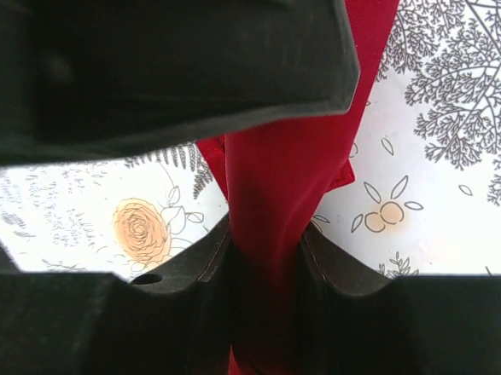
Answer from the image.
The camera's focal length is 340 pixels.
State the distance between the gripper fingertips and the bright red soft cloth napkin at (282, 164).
55 millimetres
